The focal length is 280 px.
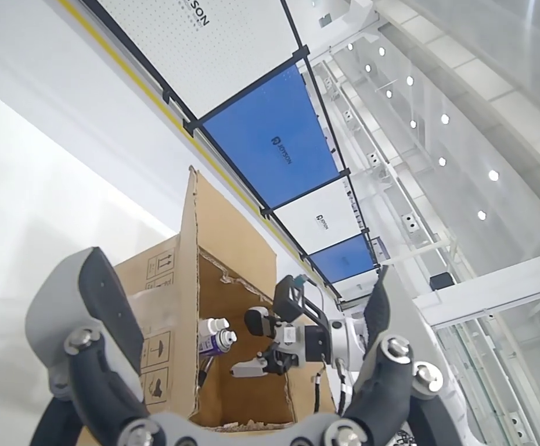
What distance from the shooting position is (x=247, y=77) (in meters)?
2.344

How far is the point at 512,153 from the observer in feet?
17.039

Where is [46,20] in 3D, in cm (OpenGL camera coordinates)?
(-120.4, 110.4, -143.2)

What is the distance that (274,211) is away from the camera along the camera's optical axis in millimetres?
3620

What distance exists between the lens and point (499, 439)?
526.4cm

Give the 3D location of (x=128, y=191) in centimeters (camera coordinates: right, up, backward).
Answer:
(-78.4, 17.9, -149.9)

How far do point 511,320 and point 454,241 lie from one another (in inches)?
82.38

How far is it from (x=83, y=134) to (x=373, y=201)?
5872mm

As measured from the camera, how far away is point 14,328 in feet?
0.879

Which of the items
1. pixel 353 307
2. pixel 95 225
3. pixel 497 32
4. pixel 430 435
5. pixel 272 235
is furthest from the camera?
pixel 353 307

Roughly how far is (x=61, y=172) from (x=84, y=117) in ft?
4.182

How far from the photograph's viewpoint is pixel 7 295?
0.278 meters

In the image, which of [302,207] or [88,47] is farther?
[302,207]

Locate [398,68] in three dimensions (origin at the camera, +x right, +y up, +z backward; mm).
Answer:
(2785, 3349, -6551)

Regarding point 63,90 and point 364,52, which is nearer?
point 63,90

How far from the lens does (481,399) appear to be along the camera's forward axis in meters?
5.659

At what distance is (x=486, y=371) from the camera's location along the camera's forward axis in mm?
5760

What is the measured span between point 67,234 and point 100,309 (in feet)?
1.281

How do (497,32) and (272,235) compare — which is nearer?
(272,235)

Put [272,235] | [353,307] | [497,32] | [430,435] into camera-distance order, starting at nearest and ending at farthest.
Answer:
[430,435] < [272,235] < [497,32] < [353,307]

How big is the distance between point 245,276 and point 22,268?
329 mm

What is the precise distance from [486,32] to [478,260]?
3983 mm

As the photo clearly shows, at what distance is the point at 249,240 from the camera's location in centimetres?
54.4
